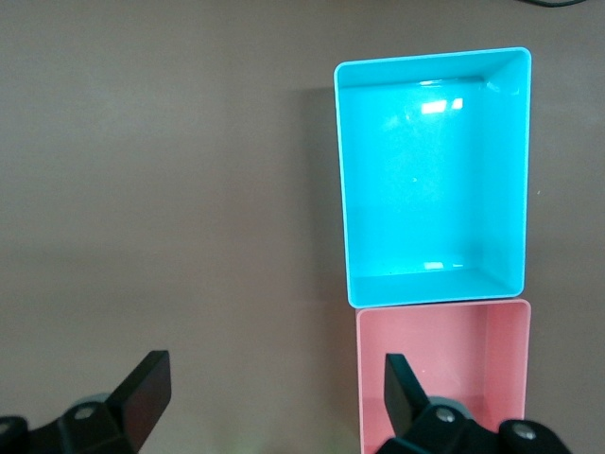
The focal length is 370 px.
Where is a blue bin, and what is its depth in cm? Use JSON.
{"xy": [433, 127], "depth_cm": 55.8}
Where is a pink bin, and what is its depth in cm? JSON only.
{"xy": [465, 349], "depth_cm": 61.9}
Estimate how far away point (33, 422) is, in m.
0.65
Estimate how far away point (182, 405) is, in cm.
65.0
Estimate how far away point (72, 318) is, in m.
0.62
